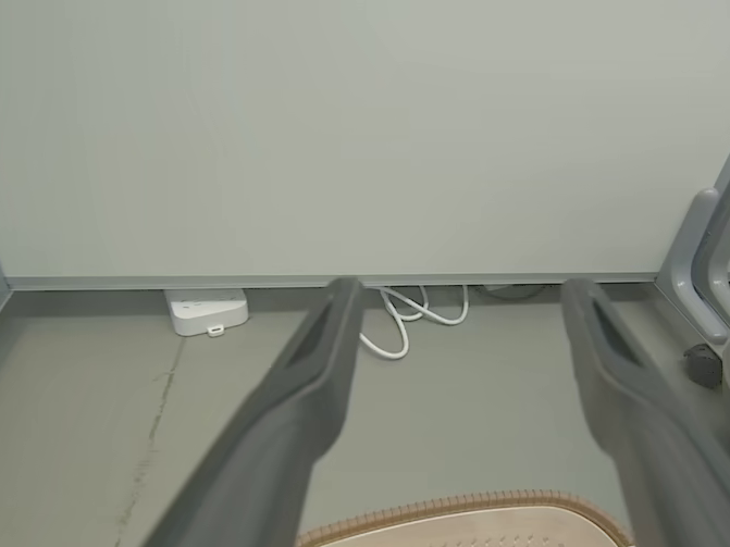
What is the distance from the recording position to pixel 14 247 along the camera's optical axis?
27.21 inches

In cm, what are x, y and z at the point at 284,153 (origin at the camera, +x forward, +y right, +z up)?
(63.7, -8.9, 13.8)

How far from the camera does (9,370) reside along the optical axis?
2.315ft

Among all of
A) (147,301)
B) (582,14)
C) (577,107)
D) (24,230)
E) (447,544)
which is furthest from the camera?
(147,301)

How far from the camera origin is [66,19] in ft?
1.773

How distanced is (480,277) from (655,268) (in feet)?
0.992

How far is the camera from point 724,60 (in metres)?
0.586

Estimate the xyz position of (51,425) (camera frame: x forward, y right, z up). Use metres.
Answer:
(0.647, -0.331, -0.163)

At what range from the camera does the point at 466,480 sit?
597 mm

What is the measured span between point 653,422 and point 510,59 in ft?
1.942

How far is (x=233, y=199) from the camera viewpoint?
67.0cm

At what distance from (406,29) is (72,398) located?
0.557 m

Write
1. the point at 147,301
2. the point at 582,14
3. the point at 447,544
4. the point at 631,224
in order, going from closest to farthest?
the point at 447,544 < the point at 582,14 < the point at 631,224 < the point at 147,301

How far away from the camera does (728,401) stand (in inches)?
22.57

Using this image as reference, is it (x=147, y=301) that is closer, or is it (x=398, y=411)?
(x=398, y=411)

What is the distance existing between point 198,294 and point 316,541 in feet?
1.503

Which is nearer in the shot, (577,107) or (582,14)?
(582,14)

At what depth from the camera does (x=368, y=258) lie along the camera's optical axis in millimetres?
739

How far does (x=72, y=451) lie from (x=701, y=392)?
0.789 metres

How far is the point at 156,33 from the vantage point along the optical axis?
551 mm

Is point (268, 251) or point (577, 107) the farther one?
point (268, 251)

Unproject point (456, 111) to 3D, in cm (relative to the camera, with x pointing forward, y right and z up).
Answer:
(61.4, 10.7, 19.2)

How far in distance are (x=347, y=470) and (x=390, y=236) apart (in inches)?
11.54
